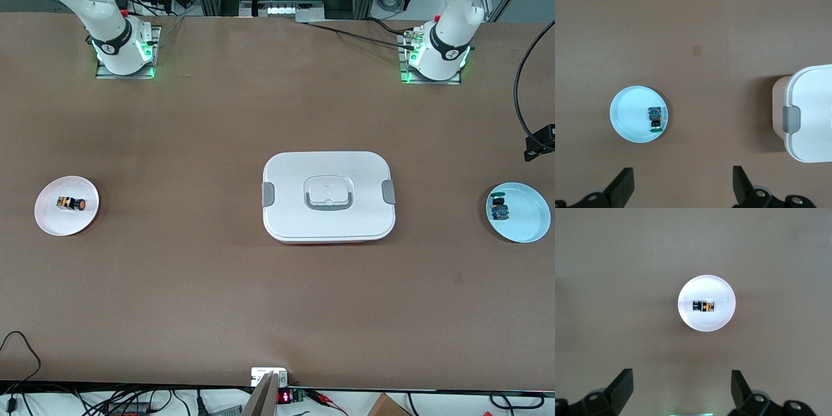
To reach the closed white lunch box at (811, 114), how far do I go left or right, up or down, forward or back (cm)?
28.0 cm to the right / 2.2 cm up / 22.5 cm forward

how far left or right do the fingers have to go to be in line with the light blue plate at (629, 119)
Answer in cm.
20.6 cm to the left

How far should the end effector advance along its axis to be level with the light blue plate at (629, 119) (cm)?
38.6 cm

